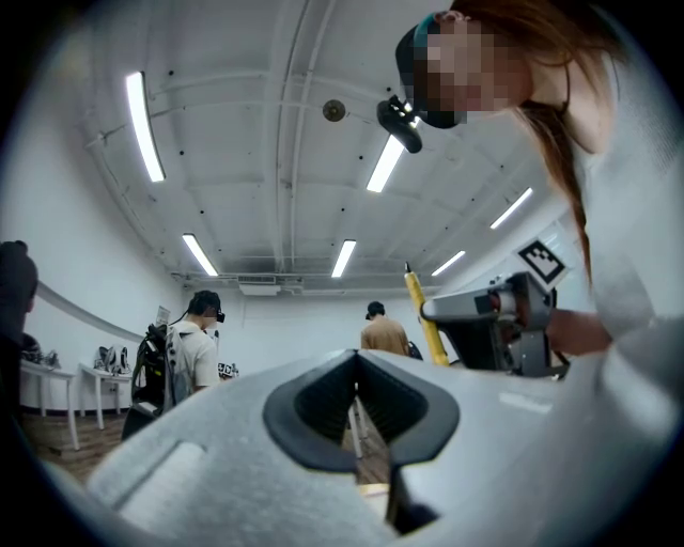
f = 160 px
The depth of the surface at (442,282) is fifteen feet.
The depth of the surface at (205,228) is seven feet.
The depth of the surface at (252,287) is ten feet.
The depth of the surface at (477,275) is twelve feet.
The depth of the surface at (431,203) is nine feet.
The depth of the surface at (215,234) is eight feet.
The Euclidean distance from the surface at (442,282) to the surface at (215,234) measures nineteen feet.
